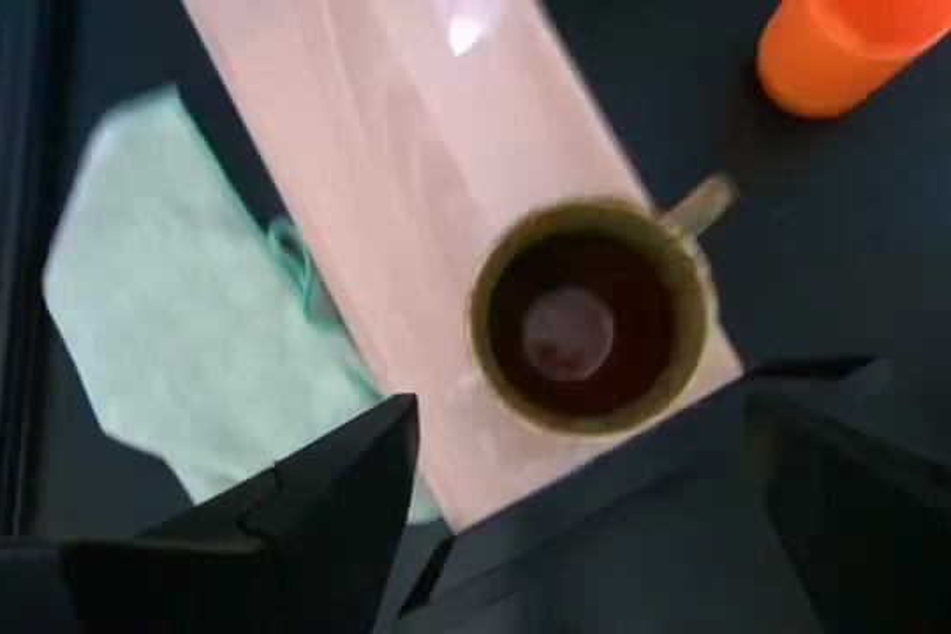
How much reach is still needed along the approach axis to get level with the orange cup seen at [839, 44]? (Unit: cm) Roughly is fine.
25 cm in the pointing direction.
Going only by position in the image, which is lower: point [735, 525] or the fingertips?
Point [735, 525] is lower in the image.
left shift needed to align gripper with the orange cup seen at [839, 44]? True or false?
false
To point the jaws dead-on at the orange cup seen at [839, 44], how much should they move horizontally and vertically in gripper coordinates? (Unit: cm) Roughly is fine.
It's 16 cm right and 9 cm up.
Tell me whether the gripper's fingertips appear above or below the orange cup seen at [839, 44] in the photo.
In the photo, the gripper's fingertips are below the orange cup seen at [839, 44].
